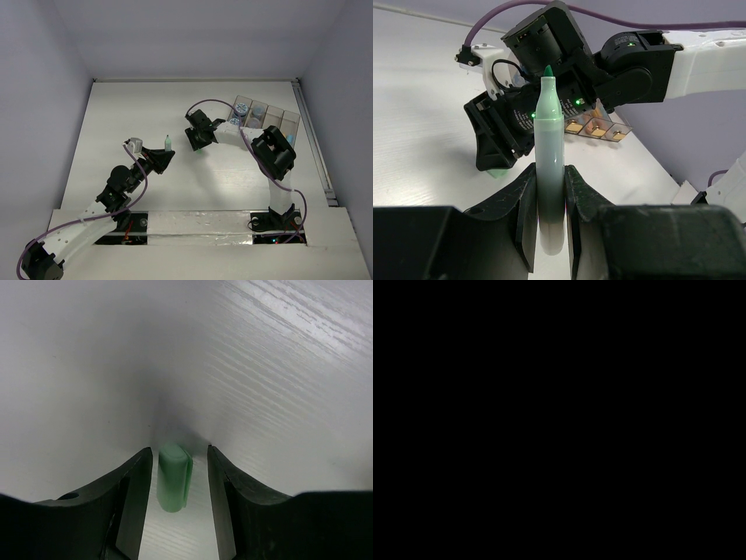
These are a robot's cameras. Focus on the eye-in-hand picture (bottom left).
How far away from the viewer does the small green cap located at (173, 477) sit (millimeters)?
142 millimeters
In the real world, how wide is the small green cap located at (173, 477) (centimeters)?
2.2 centimeters
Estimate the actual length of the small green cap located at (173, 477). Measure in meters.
0.048 meters
